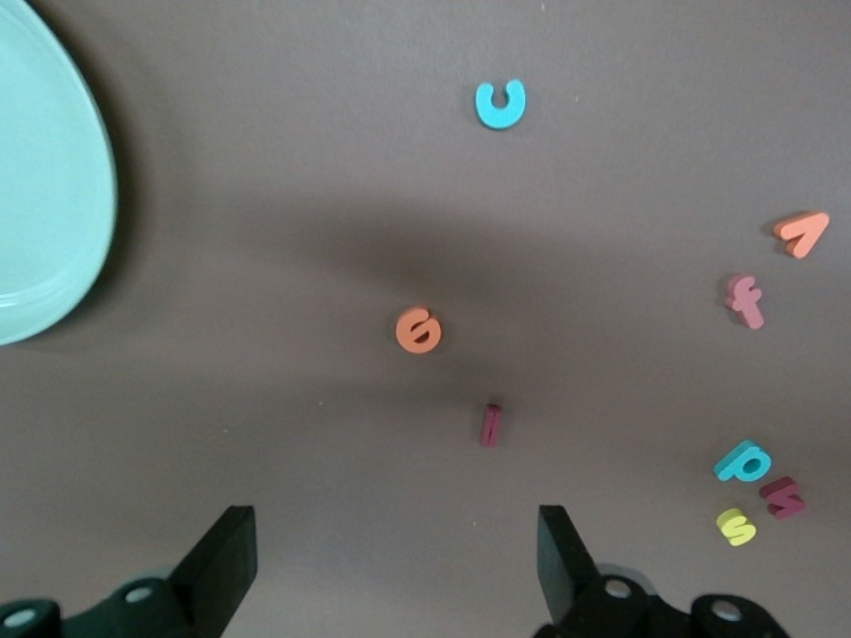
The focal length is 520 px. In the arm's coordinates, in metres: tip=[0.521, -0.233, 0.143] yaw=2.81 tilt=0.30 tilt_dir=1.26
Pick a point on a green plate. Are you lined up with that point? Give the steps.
Green plate: pixel (47, 200)
Going straight down, the gripper lands at: (409, 341)
Offset right in the picture ≈ -0.185 m
Offset up in the picture ≈ 0.083 m
Picture right, in the arm's axes = (cos(yaw), sin(yaw)) = (cos(2.81), sin(2.81)) = (-0.946, 0.326)
Picture up, in the arm's axes = (-sin(yaw), cos(yaw)) = (-0.326, -0.946)
Move = offset right × picture right + offset up × picture up = -0.185 × (-0.946, 0.326) + 0.083 × (-0.326, -0.946) = (0.148, -0.139) m
Goal = tip + move = (0.521, -0.233) + (0.148, -0.139) = (0.669, -0.372) m
Distance to move = √(0.148² + (-0.139)²) = 0.203 m
Lined up (within 0.02 m)? 0.203 ≥ 0.02, so no
